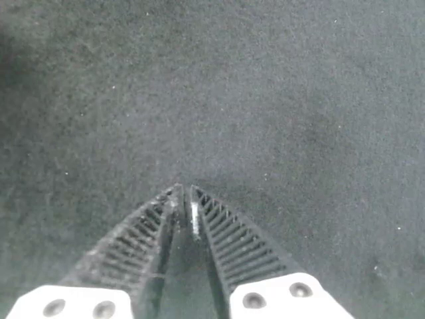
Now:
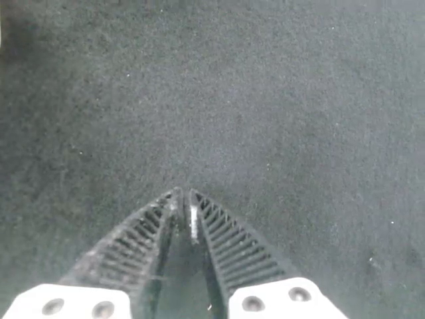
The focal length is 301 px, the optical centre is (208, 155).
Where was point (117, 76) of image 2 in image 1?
[102, 88]
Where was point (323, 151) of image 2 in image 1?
[325, 157]
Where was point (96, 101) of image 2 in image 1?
[81, 117]
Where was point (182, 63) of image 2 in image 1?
[172, 70]
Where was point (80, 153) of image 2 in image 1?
[66, 174]
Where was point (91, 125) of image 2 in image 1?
[75, 144]
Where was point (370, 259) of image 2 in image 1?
[375, 268]
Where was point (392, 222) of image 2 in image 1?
[398, 228]
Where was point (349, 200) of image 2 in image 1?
[353, 207]
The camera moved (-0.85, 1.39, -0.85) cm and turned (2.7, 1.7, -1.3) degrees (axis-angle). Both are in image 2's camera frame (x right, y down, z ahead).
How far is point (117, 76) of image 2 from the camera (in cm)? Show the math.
In image 1: (102, 88)
Lens distortion: small
Without the rotation = (102, 88) rotated by (-2.7, -1.7, 1.3) degrees = (94, 100)
Parallax in y = 100 - 76 = 24 px
Pixels from centre = 100 - 155 = -55 px
Depth = (focal length * move down - pixels from centre * move ahead) / parallax = (301 * 1.39 - (-55) * (-0.85)) / 24 = (418.39 - 46.75) / 24 = 371.64 / 24 = 15.5 cm
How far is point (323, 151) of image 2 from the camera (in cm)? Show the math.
In image 1: (325, 157)
Lens distortion: small
Without the rotation = (325, 157) rotated by (-2.7, -1.7, 1.3) degrees = (315, 174)
Parallax in y = 174 - 151 = 23 px
Pixels from centre = 174 - 155 = 19 px
Depth = (focal length * move down - pixels from centre * move ahead) / parallax = (301 * 1.39 - 19 * (-0.85)) / 23 = (418.39 - (-16.15)) / 23 = 434.54 / 23 = 18.9 cm
